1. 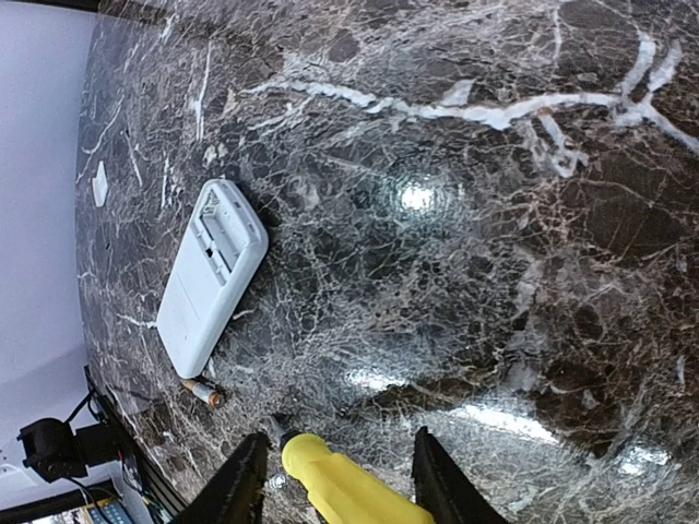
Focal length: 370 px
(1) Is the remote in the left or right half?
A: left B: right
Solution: A
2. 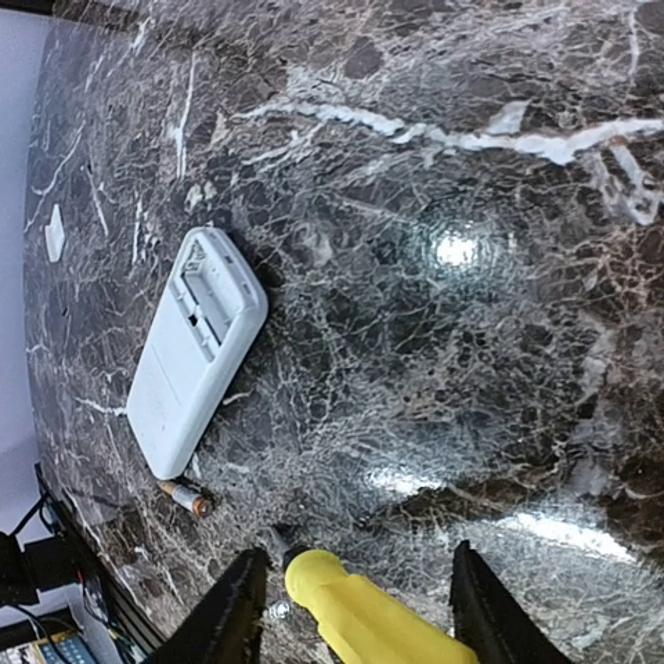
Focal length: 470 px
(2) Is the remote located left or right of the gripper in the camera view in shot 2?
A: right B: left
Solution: B
